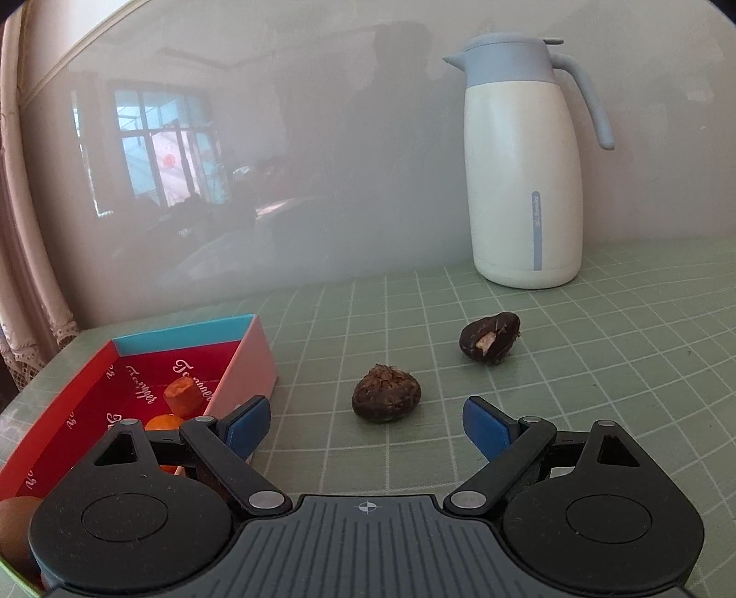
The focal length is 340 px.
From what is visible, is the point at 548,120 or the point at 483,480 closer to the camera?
the point at 483,480

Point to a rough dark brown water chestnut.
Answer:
[385,399]

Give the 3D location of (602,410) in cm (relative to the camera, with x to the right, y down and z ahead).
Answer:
(14.1, 5.5, 16.5)

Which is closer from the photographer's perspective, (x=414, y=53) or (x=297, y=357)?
(x=297, y=357)

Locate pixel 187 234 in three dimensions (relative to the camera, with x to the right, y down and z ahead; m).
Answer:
(-0.257, -0.120, 0.434)

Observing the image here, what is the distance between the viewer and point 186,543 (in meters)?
0.044

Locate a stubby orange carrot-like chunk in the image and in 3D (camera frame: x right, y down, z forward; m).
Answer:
[182, 394], at (-0.136, 0.056, 0.223)

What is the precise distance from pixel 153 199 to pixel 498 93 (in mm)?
463

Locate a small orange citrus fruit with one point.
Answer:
(163,422)

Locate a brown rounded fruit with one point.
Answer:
[16, 515]

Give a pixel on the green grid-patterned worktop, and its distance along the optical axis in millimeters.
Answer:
(598, 368), 196 millimeters

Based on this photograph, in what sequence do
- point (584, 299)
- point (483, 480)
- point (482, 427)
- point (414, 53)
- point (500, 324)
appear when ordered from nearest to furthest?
point (483, 480) < point (482, 427) < point (500, 324) < point (584, 299) < point (414, 53)

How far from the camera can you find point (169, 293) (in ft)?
1.565

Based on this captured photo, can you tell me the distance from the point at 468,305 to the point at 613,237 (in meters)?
0.281

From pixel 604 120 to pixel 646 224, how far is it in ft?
0.746

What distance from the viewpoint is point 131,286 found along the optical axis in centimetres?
47.6

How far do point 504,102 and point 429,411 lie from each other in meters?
0.264

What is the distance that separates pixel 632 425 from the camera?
148 mm

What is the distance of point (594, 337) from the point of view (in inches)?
8.87

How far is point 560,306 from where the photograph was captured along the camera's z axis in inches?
10.80

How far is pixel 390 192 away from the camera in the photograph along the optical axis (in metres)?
0.396

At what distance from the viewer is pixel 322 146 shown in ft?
1.230
